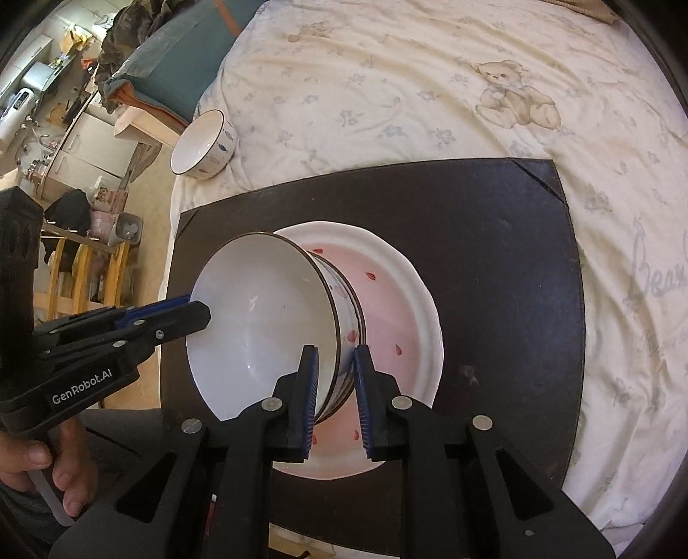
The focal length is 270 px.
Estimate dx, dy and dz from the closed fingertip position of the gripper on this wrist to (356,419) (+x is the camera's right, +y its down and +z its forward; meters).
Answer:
(0.016, 0.064, 0.052)

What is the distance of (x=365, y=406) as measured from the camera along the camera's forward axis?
0.08 metres

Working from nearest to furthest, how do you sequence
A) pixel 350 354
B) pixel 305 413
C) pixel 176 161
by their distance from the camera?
pixel 305 413 → pixel 350 354 → pixel 176 161

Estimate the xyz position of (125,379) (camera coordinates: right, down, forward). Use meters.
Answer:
(-0.089, 0.040, 0.082)

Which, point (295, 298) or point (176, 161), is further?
point (176, 161)

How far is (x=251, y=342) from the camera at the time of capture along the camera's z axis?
0.17m

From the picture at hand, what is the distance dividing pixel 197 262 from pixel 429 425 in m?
0.33

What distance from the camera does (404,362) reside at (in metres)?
0.17

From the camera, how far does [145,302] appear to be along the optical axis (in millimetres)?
1156

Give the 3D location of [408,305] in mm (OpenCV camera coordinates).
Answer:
(50, 13, 171)

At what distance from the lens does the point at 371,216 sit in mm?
235

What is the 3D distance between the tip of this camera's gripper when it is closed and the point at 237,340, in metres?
0.08

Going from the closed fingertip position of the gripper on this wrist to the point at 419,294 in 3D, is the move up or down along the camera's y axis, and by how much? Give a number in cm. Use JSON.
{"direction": "up", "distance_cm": 3.1}

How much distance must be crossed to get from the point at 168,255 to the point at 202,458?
0.38 metres

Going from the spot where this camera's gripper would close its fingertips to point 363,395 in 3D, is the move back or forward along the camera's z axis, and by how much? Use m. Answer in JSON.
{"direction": "back", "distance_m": 0.043}

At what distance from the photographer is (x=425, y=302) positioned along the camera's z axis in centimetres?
16.1

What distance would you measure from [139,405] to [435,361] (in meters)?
1.62

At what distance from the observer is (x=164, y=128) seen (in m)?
0.64

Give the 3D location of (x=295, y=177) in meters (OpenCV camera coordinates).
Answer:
(-0.043, -0.123, 0.280)

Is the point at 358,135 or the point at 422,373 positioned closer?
the point at 422,373

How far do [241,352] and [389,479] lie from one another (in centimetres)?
16.3

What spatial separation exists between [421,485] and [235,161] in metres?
0.39

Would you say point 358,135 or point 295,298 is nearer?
point 295,298

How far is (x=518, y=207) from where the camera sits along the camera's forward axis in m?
0.18

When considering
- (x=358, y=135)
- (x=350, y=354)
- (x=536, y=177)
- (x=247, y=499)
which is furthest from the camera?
(x=358, y=135)

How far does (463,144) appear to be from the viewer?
0.697 ft

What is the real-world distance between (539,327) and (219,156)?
0.41 m
